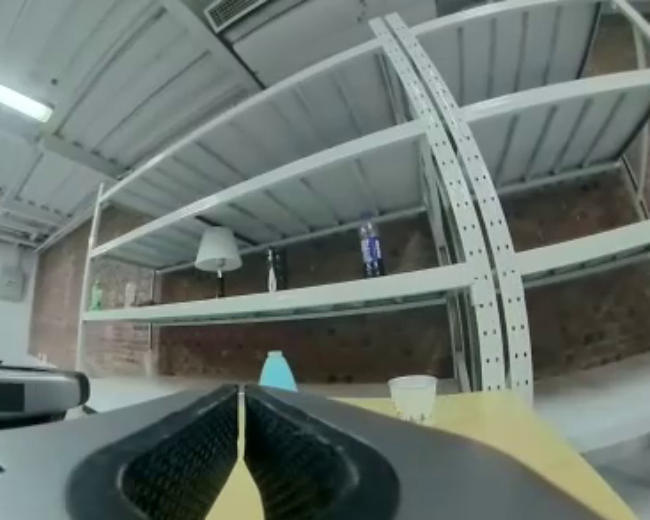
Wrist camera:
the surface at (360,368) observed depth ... 1.27 metres
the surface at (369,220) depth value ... 0.86 metres
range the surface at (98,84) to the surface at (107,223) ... 1.63 metres
